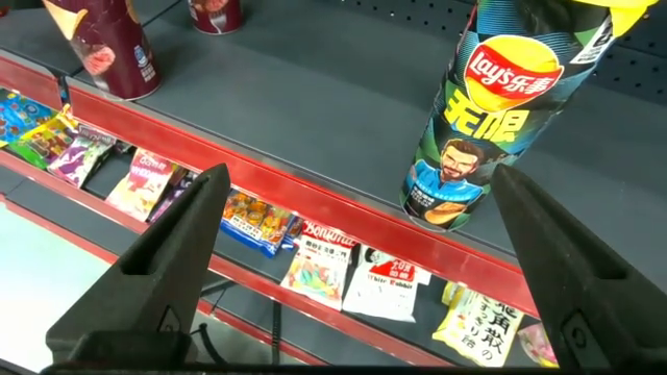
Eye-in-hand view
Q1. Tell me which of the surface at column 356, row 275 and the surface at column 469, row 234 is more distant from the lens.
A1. the surface at column 356, row 275

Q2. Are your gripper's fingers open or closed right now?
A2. The gripper's fingers are open, with a wide gap between them.

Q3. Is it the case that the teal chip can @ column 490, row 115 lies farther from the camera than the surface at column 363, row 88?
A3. nope

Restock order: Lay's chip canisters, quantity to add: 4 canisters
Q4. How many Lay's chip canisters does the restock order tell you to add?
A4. 4 canisters

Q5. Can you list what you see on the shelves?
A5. I see a Lay's chip canister, two maroon canisters, and a row of colourful snack and candy packets on a lower shelf.

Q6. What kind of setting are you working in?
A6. Store-style shelves with red edges

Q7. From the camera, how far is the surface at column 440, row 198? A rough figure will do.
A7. 252 millimeters

